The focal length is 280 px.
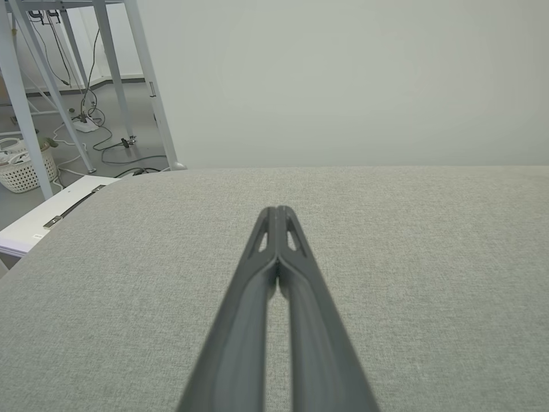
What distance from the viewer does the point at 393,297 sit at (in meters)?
0.25

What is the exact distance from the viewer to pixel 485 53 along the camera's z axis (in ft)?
1.72

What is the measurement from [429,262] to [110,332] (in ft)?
0.99

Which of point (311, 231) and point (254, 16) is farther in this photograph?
point (254, 16)

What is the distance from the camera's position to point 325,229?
0.33m

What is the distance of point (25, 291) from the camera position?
11.22 inches

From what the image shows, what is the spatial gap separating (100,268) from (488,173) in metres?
0.55

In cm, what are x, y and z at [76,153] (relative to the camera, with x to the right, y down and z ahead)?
(-106.7, -28.3, 144.8)

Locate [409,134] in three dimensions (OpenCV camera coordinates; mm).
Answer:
(309, -165, 637)

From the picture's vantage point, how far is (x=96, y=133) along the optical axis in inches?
68.38

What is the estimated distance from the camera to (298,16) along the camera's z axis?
522mm

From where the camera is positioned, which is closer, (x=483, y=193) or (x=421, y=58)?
(x=483, y=193)

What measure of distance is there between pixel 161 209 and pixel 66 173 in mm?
1244

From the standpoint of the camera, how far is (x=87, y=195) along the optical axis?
783mm

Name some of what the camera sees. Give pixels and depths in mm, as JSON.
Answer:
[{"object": "laundry basket", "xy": [23, 166], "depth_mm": 1118}]

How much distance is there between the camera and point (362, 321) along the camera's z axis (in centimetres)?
23.5

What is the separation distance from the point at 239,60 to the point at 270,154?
23.1cm

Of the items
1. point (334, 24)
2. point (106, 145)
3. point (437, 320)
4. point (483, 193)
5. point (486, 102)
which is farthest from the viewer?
point (106, 145)
